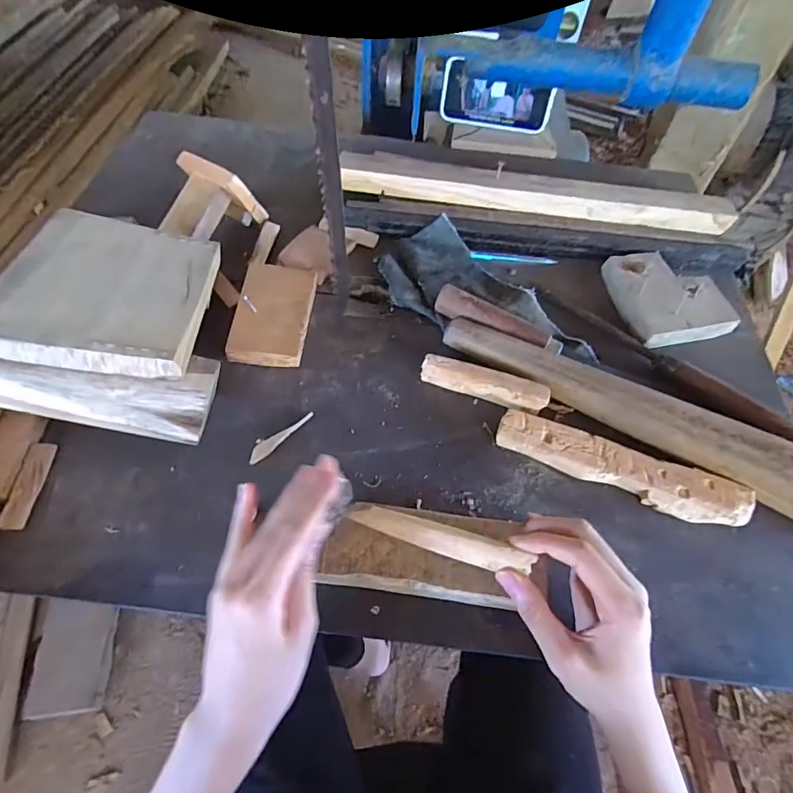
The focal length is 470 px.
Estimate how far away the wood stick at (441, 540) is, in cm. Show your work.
Edge pixels: (347, 511), (531, 568)
Actual span ≈ 13.1 cm
Span in pixels = √((531 − 347)² + (568 − 511)²) = 193 px
Depth = focal length × actual span ÷ span in pixels = 470 × 13.1 ÷ 193 = 31.9 cm
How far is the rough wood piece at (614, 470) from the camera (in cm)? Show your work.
Edge pixels: (496, 430), (753, 515)
Actual span ≈ 23.1 cm
Span in pixels = √((753 − 496)² + (515 − 430)²) = 271 px
Depth = focal length × actual span ÷ span in pixels = 470 × 23.1 ÷ 271 = 40.1 cm
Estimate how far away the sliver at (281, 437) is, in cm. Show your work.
Edge pixels: (250, 465), (311, 411)
Actual span ≈ 7.0 cm
Span in pixels = √((311 − 250)² + (465 − 411)²) = 81 px
Depth = focal length × actual span ÷ span in pixels = 470 × 7.0 ÷ 81 = 40.6 cm
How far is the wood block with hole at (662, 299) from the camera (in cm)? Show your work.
Edge pixels: (601, 267), (739, 322)
Actual span ≈ 16.3 cm
Span in pixels = √((739 − 601)² + (322 − 267)²) = 149 px
Depth = focal length × actual span ÷ span in pixels = 470 × 16.3 ÷ 149 = 51.4 cm
